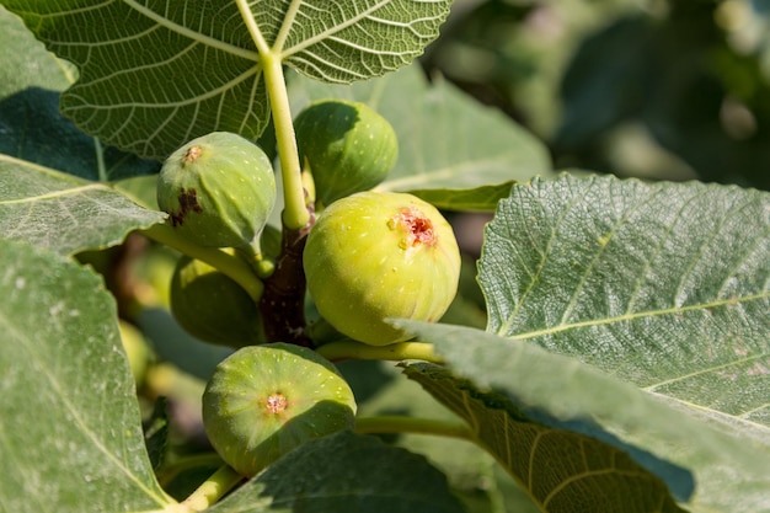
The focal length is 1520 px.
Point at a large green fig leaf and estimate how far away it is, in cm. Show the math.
Location: (641, 284)
Edge pixels: (488, 228), (769, 331)
Span in the image = √((769 - 488)² + (331 - 228)²) = 299 px
Actual span ≈ 8.5 cm
Depth = focal length × actual span / span in the image = 1520 × 8.5 / 299 = 43.2 cm
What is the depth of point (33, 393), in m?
0.356
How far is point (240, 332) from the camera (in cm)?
46.4
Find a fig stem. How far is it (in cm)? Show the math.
Location: (285, 145)
Edge pixels: (271, 54), (299, 229)
Span in the image = √((299 - 271)² + (229 - 54)²) = 177 px
Actual span ≈ 4.9 cm
Depth = focal length × actual span / span in the image = 1520 × 4.9 / 177 = 42.1 cm
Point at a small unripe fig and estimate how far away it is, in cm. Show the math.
Location: (380, 265)
Edge pixels: (308, 282), (456, 246)
Span in the image = √((456 - 308)² + (282 - 246)²) = 152 px
Actual span ≈ 4.0 cm
Depth = focal length × actual span / span in the image = 1520 × 4.0 / 152 = 40.0 cm
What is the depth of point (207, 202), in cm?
40.5
